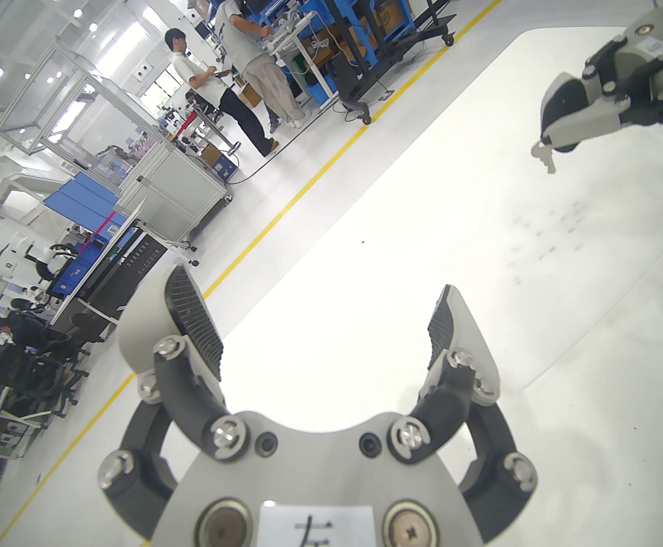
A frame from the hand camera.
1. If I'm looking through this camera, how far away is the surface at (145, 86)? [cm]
It's roughly 459.5 centimeters from the lens.
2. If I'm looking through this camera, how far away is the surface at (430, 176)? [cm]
It's roughly 41.1 centimeters from the lens.
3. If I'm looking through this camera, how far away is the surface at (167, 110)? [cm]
It's roughly 487.7 centimeters from the lens.
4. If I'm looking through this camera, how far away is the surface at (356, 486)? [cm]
It's roughly 5.2 centimeters from the lens.
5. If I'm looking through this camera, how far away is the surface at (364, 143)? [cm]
It's roughly 196.5 centimeters from the lens.
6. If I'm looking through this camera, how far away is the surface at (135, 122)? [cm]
It's roughly 241.3 centimeters from the lens.
